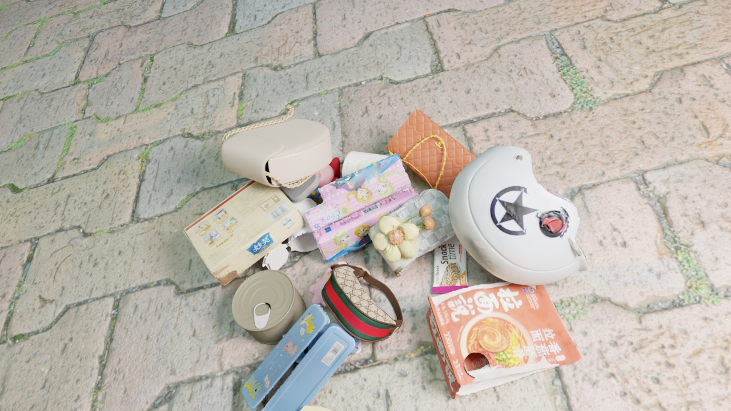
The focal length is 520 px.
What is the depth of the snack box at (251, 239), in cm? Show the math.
Edges: (200, 258), (286, 196)
Physical span ~ 21.8 cm
Apparent span = sqrt((286 - 200)**2 + (258 - 196)**2) = 106 px
Distance = focal length * physical span / apparent span = 520 * 21.8 / 106 = 106.9 cm
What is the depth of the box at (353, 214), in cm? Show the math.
Edges: (309, 227), (410, 180)
Physical span ~ 22.6 cm
Apparent span = sqrt((410 - 309)**2 + (227 - 180)**2) = 111 px
Distance = focal length * physical span / apparent span = 520 * 22.6 / 111 = 105.9 cm
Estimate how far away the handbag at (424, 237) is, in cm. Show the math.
Edges: (372, 239), (439, 191)
Physical span ~ 15.8 cm
Apparent span = sqrt((439 - 372)**2 + (239 - 191)**2) = 82 px
Distance = focal length * physical span / apparent span = 520 * 15.8 / 82 = 100.2 cm
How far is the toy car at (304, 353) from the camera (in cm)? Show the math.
Edges: (295, 360), (361, 349)
Physical span ~ 12.4 cm
Apparent span = sqrt((361 - 295)**2 + (360 - 349)**2) = 67 px
Distance = focal length * physical span / apparent span = 520 * 12.4 / 67 = 96.2 cm
